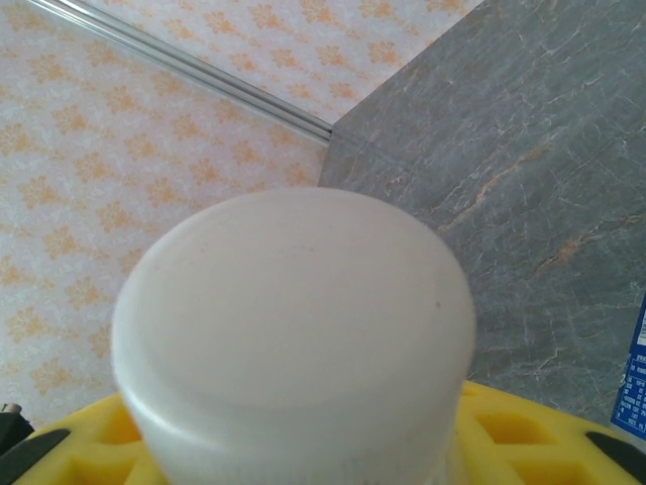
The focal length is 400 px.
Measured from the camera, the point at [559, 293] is 28.1 cm away.
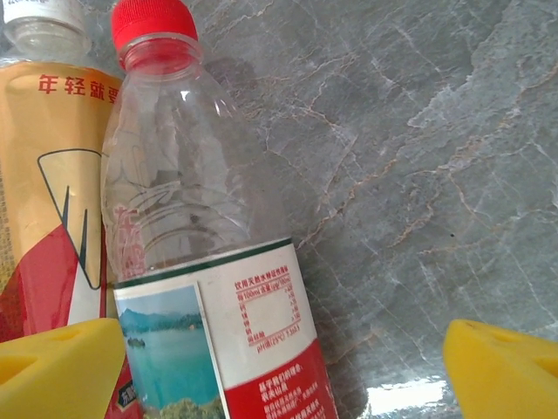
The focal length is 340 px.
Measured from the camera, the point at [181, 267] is 10.0 cm away.
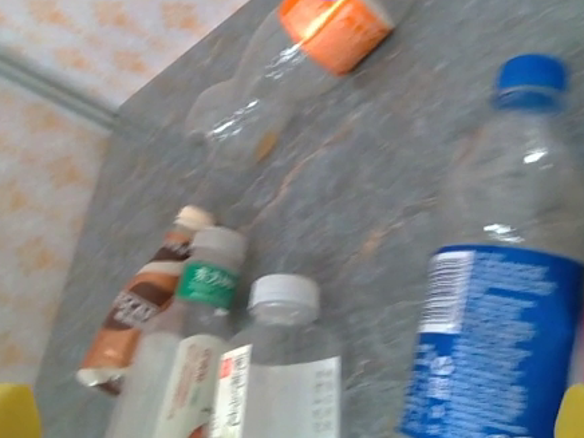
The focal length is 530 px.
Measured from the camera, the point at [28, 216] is 78.1 cm away.
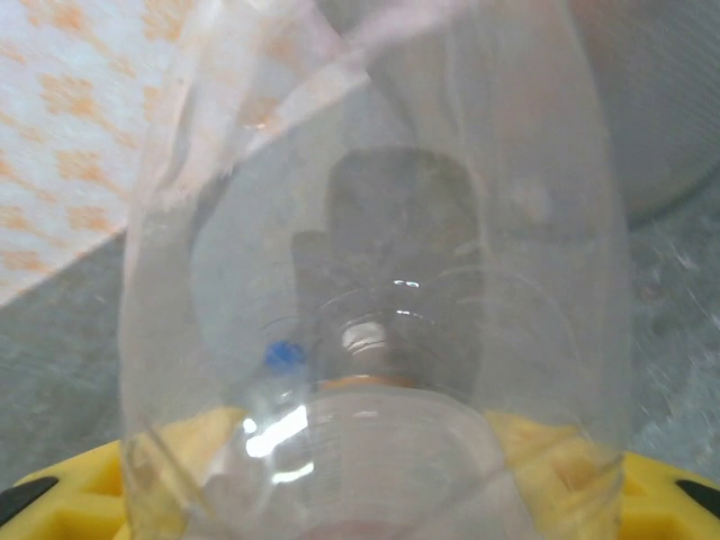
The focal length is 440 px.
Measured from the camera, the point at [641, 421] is 24.2 cm away.
